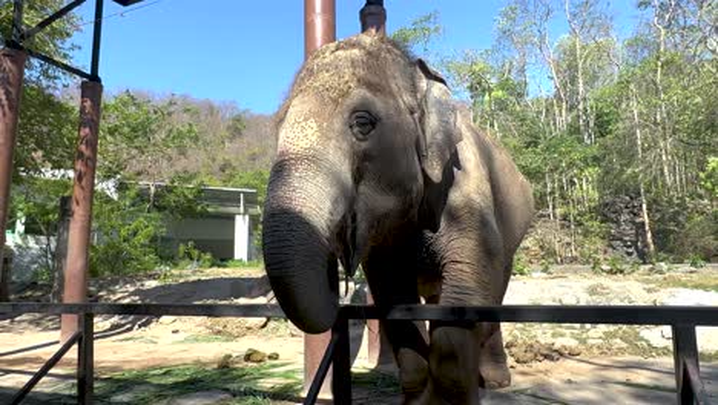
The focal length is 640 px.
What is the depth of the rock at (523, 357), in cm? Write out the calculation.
Edge pixels: (510, 356), (535, 356)
Real size ≈ 20.6 cm
Size in the image = 535 - 510 = 25 px
Distance from the camera = focal length × real size / size in the image = 640 × 20.6 / 25 = 527.4 cm
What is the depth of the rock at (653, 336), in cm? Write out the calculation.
Edge pixels: (640, 334), (671, 334)
Real size ≈ 30.4 cm
Size in the image = 671 - 640 = 31 px
Distance from the camera = focal length × real size / size in the image = 640 × 30.4 / 31 = 627.6 cm
